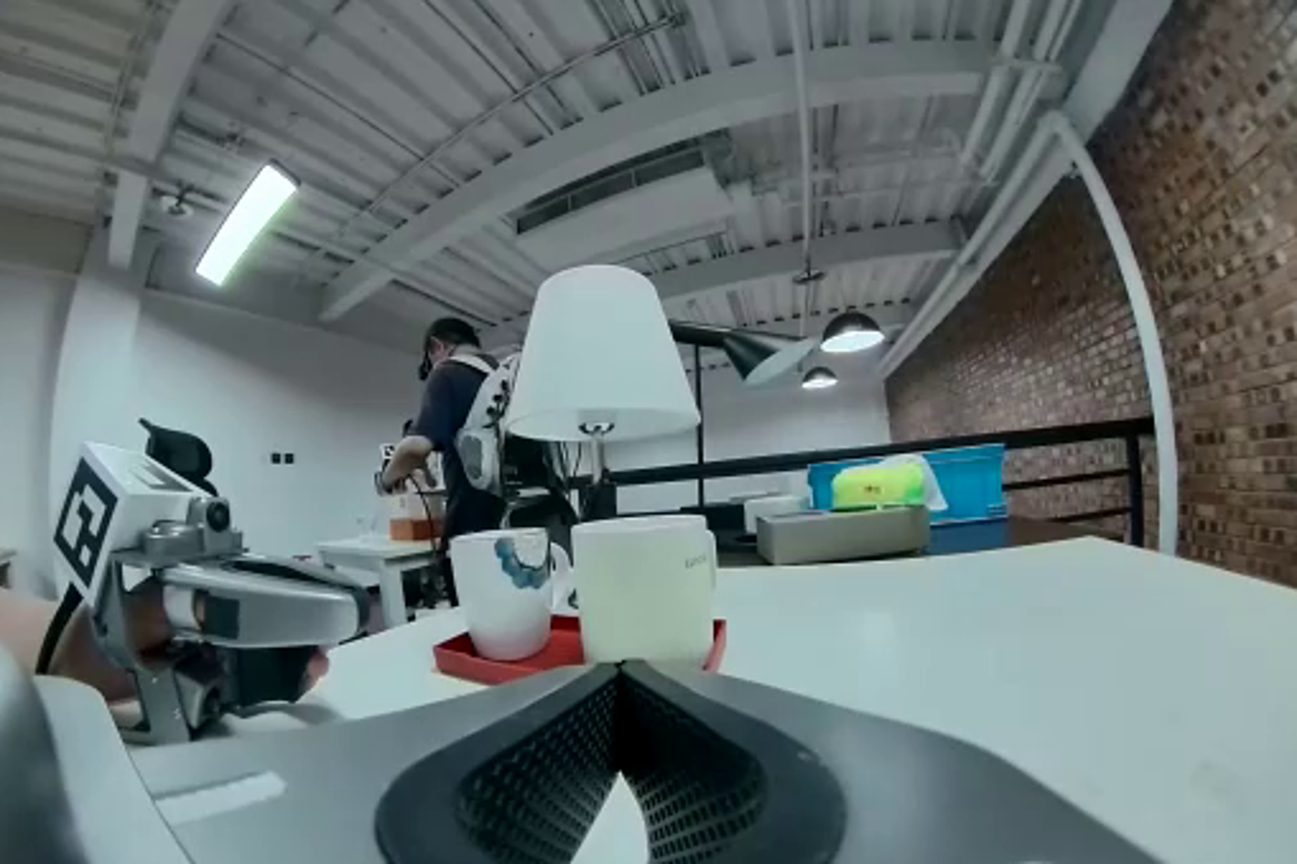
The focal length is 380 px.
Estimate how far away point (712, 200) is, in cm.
216.0
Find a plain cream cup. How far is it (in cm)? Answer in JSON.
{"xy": [643, 590], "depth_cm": 21.1}
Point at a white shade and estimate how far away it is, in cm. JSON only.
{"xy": [597, 355], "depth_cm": 34.6}
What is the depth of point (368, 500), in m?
3.614
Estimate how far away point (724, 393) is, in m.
5.001
